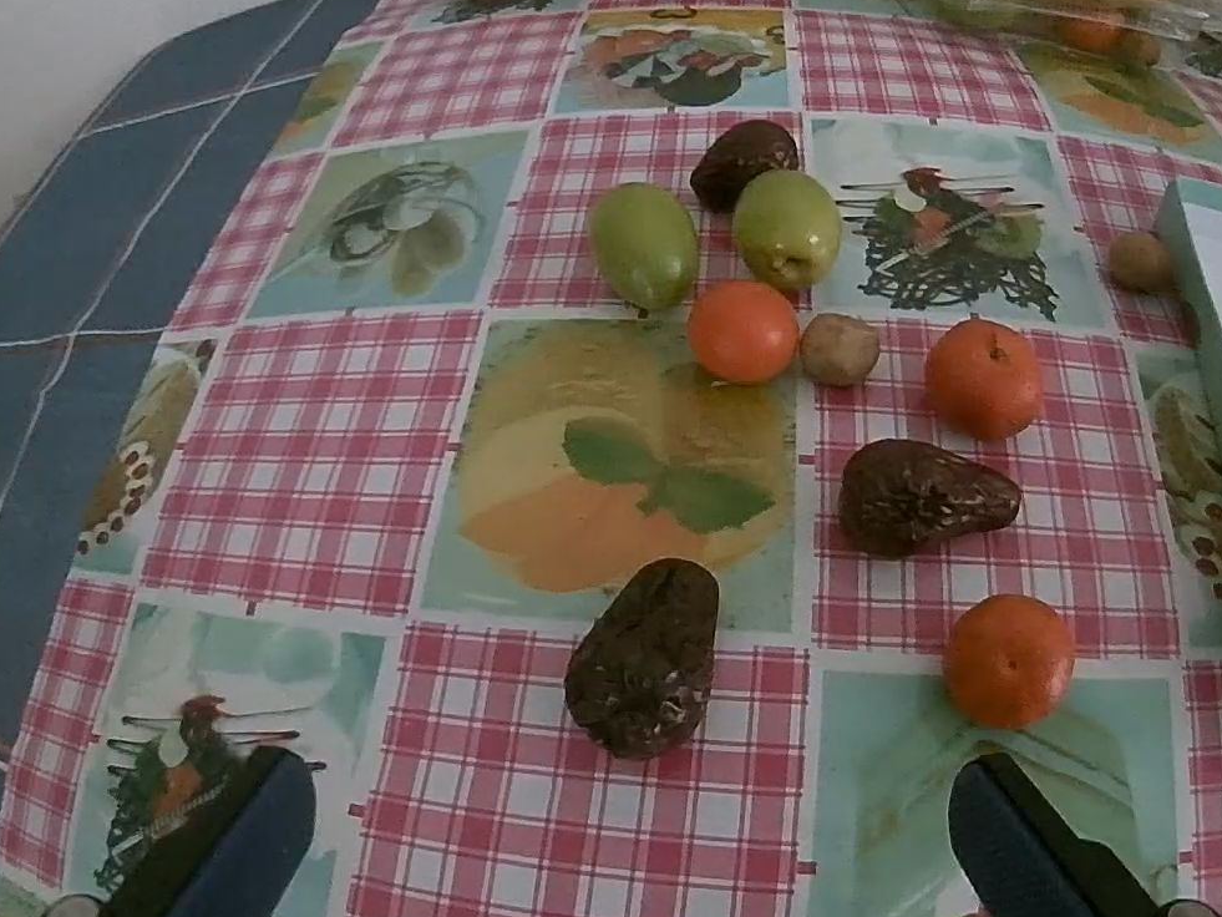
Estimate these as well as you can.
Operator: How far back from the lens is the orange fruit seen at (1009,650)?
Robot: Its depth is about 0.179 m.
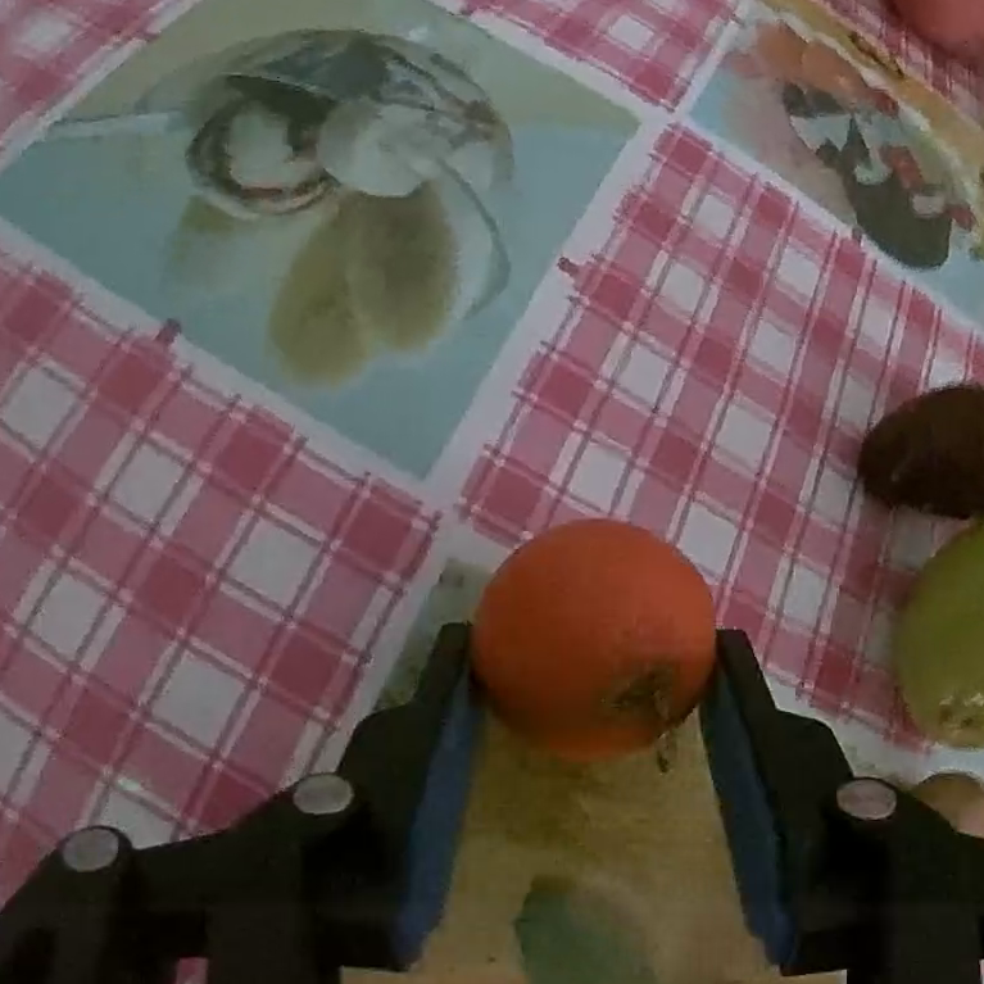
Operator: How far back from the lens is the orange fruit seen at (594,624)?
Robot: Its depth is about 0.099 m.
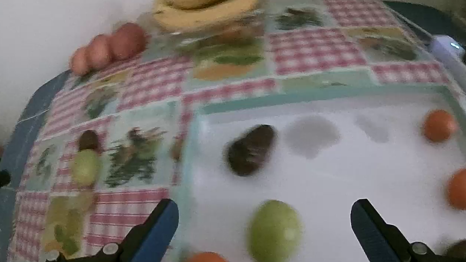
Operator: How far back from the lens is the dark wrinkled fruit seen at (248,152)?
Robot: Its depth is about 0.189 m.
